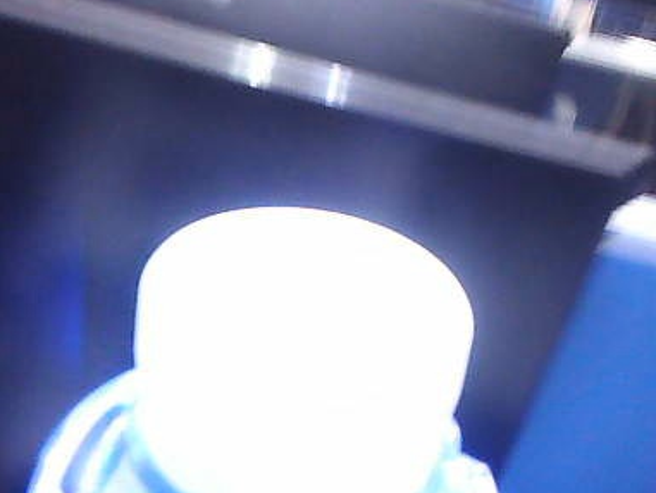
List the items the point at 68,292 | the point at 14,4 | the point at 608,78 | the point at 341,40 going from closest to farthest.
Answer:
the point at 14,4
the point at 68,292
the point at 341,40
the point at 608,78

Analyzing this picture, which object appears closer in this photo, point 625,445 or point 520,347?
point 520,347

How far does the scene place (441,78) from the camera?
59.8 centimetres

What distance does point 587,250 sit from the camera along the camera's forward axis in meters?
0.414

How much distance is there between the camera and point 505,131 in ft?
1.303

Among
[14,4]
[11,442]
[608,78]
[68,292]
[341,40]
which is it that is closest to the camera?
[14,4]

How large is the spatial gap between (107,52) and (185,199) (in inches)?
3.21

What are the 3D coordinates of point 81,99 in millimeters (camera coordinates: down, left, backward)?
(-74, 125, -405)

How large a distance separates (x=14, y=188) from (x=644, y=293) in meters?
0.415

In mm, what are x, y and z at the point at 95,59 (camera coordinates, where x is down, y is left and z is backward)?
(-91, 114, -395)

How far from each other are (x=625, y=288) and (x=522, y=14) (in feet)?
0.684

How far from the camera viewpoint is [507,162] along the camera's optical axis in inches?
15.54

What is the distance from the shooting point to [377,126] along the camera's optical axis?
39.3cm

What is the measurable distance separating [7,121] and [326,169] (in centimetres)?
16.8

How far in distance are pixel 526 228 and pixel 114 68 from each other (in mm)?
224

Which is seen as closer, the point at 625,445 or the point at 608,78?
the point at 625,445

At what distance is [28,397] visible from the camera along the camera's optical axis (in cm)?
50.0

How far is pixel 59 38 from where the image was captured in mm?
393

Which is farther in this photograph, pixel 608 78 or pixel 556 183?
pixel 608 78

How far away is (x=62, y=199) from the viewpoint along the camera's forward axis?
0.433m

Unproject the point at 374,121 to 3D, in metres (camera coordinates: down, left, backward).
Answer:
(-0.062, -0.023, -0.393)

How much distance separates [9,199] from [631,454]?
49.0cm

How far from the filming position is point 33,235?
1.462 ft
